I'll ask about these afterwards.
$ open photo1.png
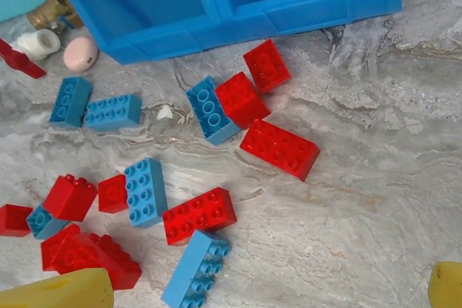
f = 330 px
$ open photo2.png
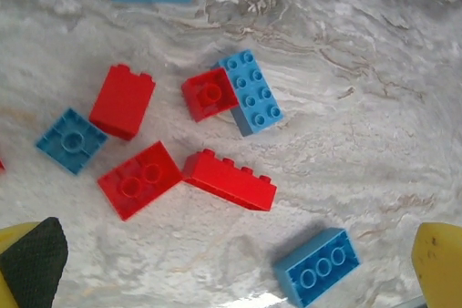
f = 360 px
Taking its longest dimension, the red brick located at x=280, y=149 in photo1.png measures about 6.6 cm.
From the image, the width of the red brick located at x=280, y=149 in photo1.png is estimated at 3.1 cm.
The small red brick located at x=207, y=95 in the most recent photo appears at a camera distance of 27.5 cm.
